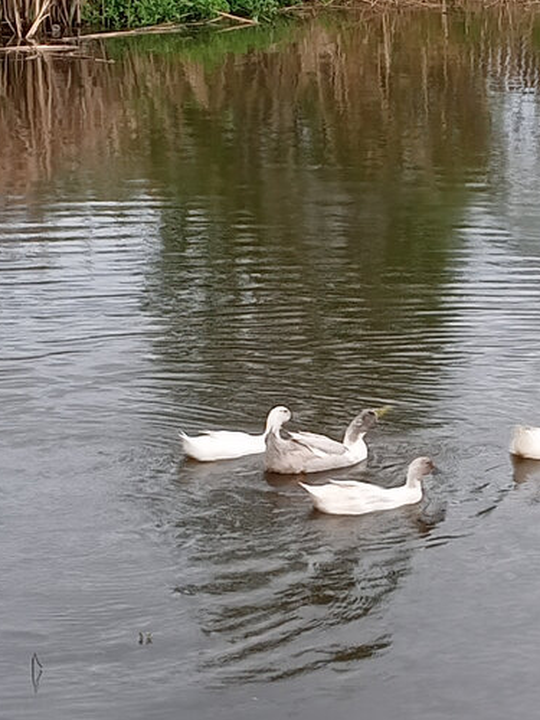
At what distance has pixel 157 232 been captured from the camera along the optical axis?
10.2 meters

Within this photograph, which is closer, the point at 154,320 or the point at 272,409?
the point at 272,409

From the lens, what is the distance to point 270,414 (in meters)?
6.84

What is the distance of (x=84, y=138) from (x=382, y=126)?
209 centimetres

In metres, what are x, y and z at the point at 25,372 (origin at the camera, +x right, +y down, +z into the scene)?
(-0.98, 0.05, 7.71)

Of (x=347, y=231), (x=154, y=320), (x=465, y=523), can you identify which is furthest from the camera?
(x=347, y=231)

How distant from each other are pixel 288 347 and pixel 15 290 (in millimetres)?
1606

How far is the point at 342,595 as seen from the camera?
5777mm

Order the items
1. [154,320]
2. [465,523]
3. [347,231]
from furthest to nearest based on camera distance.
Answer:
1. [347,231]
2. [154,320]
3. [465,523]

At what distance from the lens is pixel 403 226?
1027 cm

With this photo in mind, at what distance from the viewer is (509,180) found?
37.7ft

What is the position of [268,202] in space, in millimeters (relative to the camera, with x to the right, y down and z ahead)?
(-7, -908, 10945)

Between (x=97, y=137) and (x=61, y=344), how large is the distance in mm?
5173

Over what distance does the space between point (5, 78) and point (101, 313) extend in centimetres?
746

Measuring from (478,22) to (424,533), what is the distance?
1376cm

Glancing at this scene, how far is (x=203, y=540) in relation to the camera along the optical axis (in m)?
6.16

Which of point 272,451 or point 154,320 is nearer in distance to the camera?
point 272,451

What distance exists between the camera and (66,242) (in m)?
10.0

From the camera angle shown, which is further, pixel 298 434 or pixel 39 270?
pixel 39 270

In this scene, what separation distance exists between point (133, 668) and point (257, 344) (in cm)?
298

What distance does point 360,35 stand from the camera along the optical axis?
18.1m

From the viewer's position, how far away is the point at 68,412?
23.8 ft

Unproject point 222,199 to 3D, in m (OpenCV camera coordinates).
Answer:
(-0.27, -0.93, 11.06)
